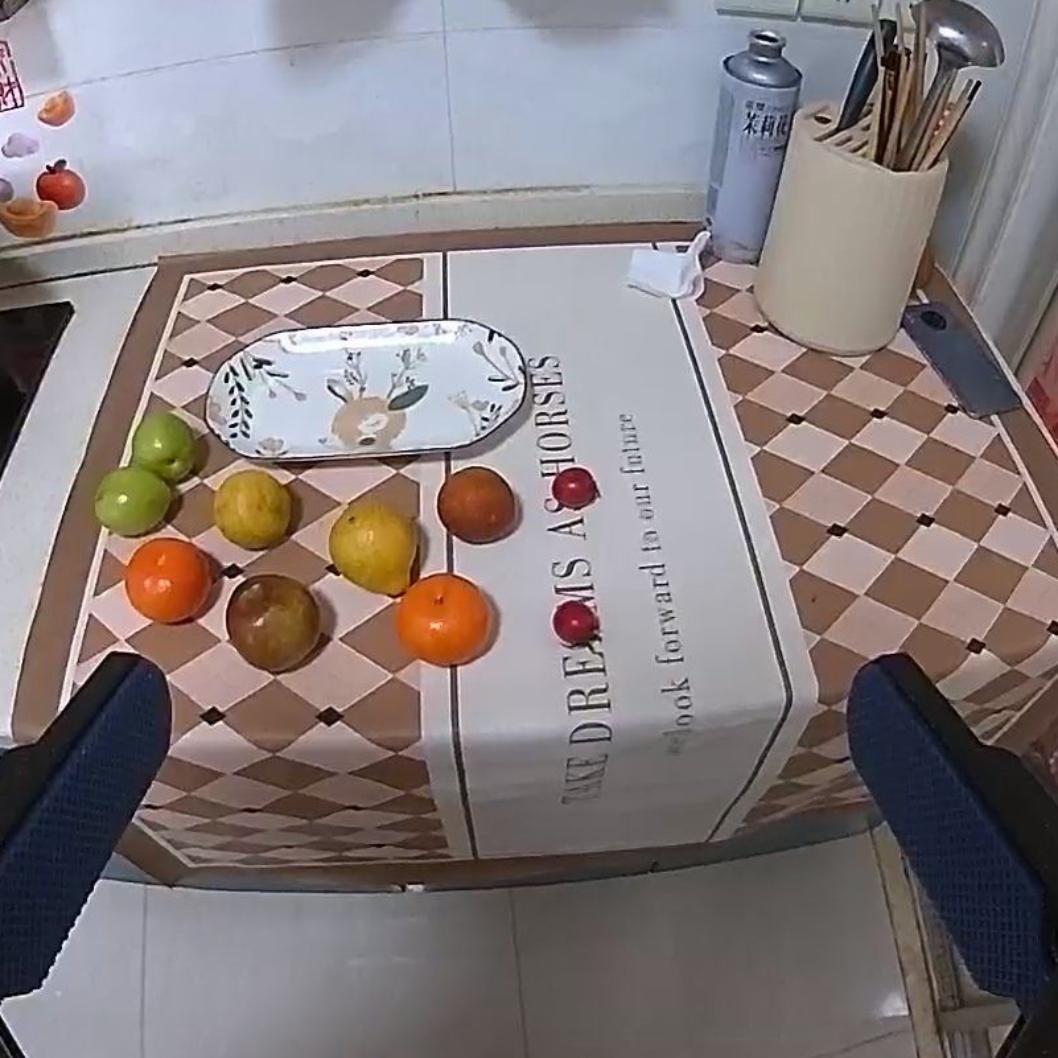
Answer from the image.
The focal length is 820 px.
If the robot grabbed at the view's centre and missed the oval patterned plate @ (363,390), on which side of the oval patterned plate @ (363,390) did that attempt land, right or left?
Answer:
right
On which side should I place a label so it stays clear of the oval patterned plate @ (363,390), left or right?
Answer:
right
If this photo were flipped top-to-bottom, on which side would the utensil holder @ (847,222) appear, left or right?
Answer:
right
